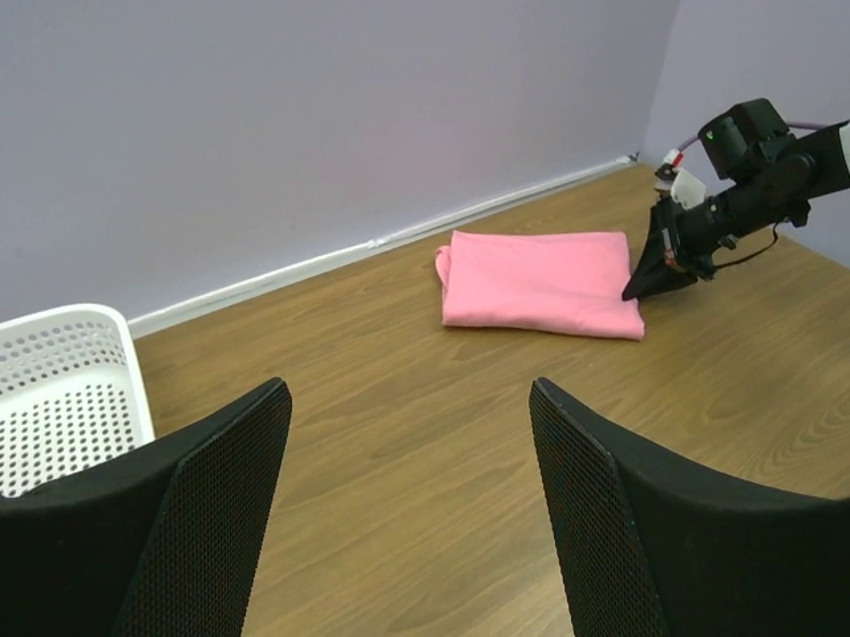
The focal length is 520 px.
Operator: What would you say the width of the pink fabric is? I need it in millimeters. A rough figure will do. Format: JSON
Robot: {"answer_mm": 239}
